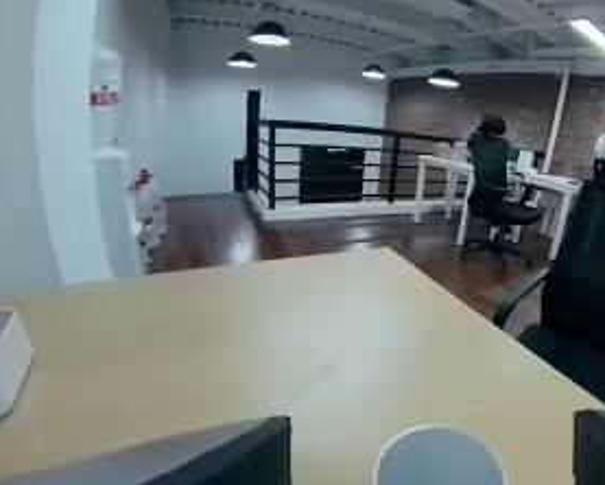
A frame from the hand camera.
### Please give distance of the spot at pixel (402, 66) from the spot at pixel (219, 243). Report lengths in cm.
526.1 centimetres

### Please give distance of the spot at pixel (400, 210) from the spot at pixel (507, 304). Report lengths in cm.
290.4 centimetres

### Please give distance of the spot at pixel (560, 427) from the spot at pixel (418, 291). Report lengths in cm.
31.1 centimetres

### What's the depth to the spot at pixel (560, 427) in cm?
23.9 centimetres

